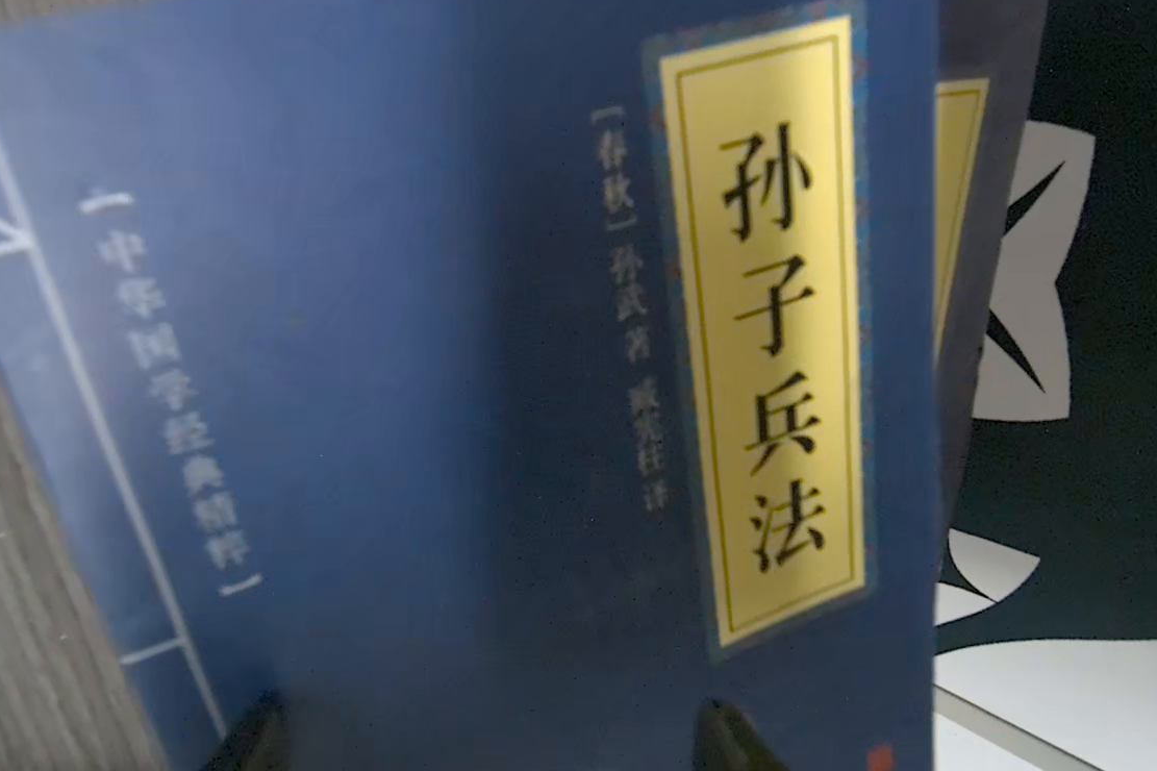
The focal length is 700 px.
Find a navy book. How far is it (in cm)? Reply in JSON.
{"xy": [439, 262], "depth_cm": 8.5}
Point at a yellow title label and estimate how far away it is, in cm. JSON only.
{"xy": [759, 97], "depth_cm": 9.4}
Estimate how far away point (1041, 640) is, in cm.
32.0
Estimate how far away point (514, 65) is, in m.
0.083
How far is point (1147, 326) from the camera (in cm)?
25.9
